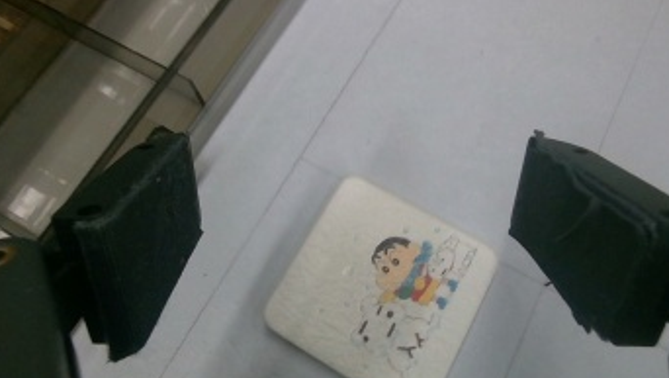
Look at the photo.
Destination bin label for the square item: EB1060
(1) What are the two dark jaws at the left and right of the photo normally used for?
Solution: Gripping and picking up objects
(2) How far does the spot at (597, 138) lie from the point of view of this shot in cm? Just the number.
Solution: 15.3
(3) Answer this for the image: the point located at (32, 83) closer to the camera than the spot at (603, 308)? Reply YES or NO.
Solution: NO
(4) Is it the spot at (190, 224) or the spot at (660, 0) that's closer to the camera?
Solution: spot at (190, 224)
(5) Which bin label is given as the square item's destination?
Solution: EB1060
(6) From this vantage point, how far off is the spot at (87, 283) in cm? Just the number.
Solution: 6.7
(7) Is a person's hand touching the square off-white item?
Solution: No, no hand is touching it.
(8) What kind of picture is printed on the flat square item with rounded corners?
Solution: Colourful cartoon characters
